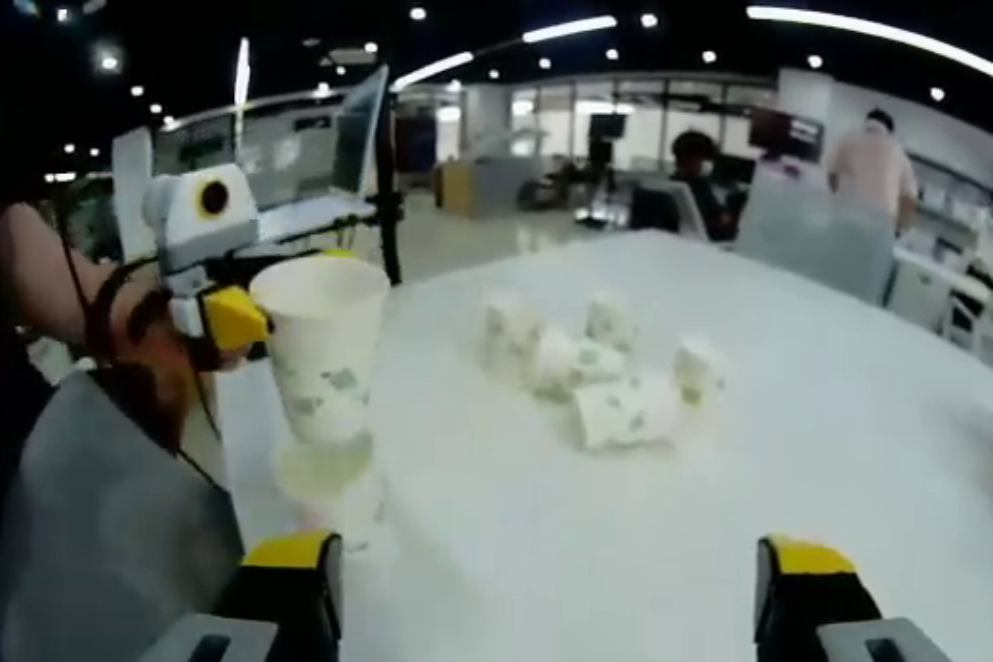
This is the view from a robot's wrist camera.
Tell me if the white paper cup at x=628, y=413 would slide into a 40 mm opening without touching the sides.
no
